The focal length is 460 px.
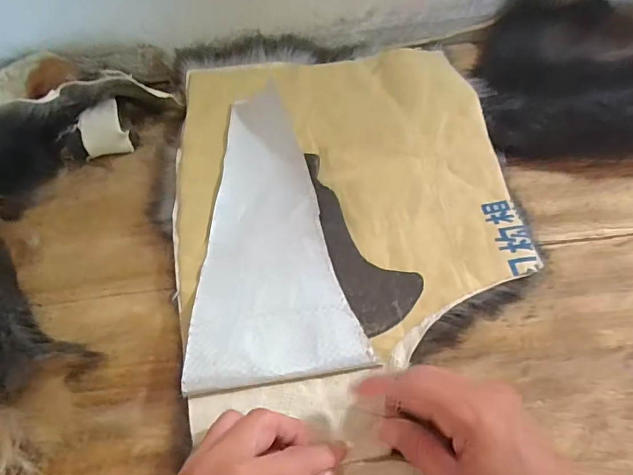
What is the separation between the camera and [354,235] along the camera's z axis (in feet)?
1.20

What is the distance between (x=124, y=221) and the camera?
1.300 ft

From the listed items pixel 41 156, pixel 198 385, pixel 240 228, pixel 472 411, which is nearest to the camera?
pixel 472 411

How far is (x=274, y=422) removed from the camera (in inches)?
10.11

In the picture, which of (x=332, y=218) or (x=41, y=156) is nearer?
(x=332, y=218)

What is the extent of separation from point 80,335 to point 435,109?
1.143ft

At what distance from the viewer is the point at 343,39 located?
0.50 m

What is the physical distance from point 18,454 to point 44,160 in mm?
264

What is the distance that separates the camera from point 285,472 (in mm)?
234

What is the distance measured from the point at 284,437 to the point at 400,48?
39.0 centimetres

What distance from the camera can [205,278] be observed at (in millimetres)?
344

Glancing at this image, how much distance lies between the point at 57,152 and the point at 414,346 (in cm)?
38.2

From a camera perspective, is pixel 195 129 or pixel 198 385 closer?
pixel 198 385

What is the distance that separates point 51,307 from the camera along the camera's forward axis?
0.36 m

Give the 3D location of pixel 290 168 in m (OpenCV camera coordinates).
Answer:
(-0.022, -0.059, 0.393)

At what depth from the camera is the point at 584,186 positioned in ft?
1.26

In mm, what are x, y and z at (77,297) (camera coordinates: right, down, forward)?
(-189, 47, 361)

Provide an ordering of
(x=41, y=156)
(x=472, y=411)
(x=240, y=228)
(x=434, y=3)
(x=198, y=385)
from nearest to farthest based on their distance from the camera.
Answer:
(x=472, y=411)
(x=198, y=385)
(x=240, y=228)
(x=41, y=156)
(x=434, y=3)

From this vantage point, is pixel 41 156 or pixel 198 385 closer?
pixel 198 385

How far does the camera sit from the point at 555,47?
48.2 cm

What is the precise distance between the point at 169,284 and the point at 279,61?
26.4cm

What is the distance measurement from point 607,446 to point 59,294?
15.69 inches

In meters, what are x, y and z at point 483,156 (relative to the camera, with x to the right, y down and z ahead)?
(0.142, -0.069, 0.388)
